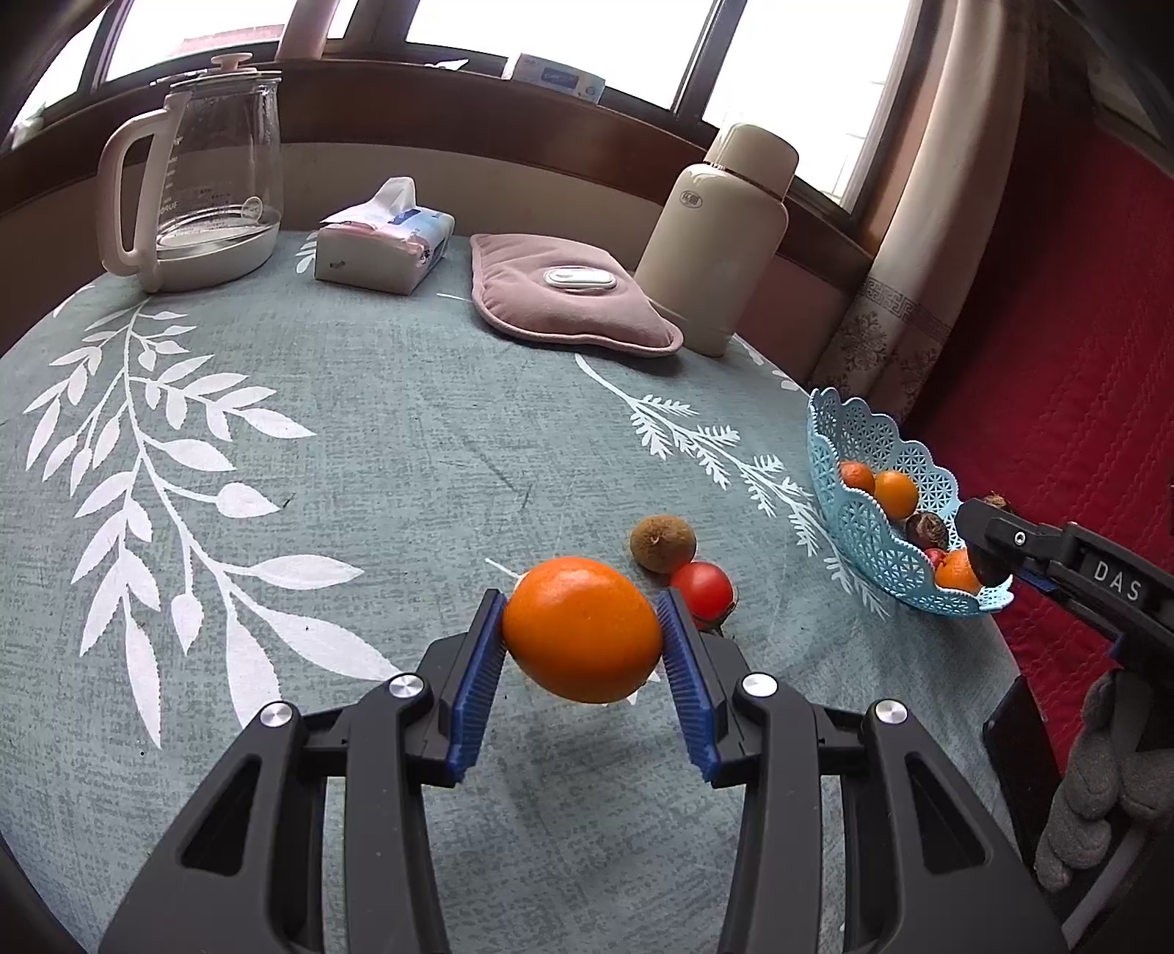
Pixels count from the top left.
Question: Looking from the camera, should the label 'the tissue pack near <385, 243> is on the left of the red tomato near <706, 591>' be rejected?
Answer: No

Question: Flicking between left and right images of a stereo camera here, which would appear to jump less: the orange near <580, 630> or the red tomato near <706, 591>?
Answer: The red tomato

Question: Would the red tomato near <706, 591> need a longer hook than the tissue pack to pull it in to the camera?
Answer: No

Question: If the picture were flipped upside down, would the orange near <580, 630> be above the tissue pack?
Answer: Yes

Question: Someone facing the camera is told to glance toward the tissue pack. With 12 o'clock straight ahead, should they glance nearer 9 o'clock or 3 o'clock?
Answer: 3 o'clock

